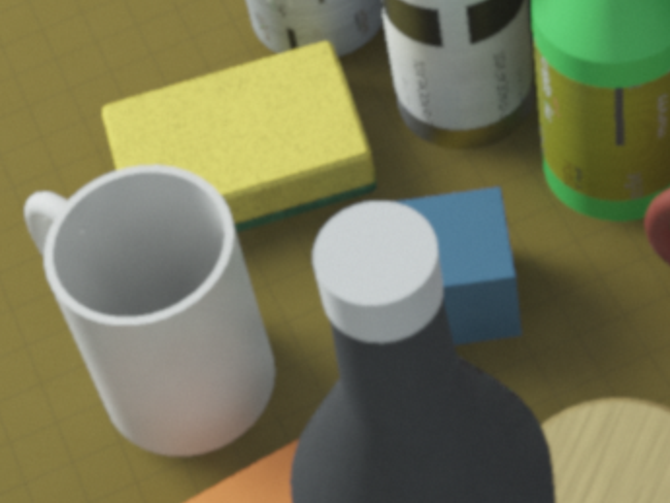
1. What distance is the bottle at (616, 61) from the camera at, in m?
0.750 metres.
2. I want to know how far the spot at pixel (381, 474) is from the camera. Measure in m.
0.530 metres.
3. Give me the range from the camera to the spot at pixel (156, 187). Measure in m.
0.765 metres.
4. Along the viewing direction, how far away is the spot at pixel (92, 218), in m?
0.766 metres.
